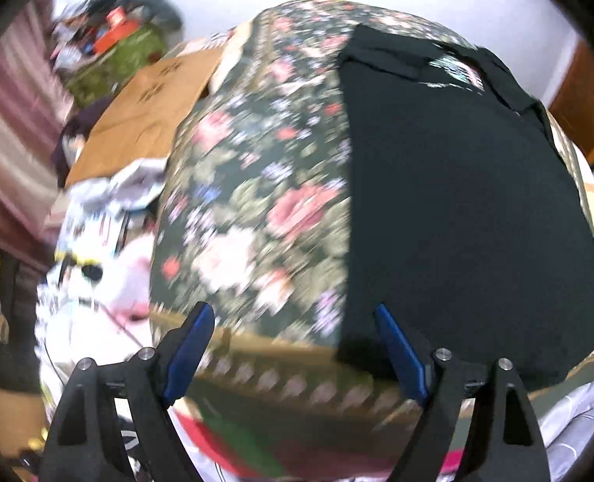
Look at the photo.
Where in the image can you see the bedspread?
column 254, row 194
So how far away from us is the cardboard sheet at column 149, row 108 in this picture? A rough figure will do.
I'd say 16 inches.
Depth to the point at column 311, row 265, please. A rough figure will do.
Somewhere near 7 inches.
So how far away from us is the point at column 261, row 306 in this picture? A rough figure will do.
6 inches.
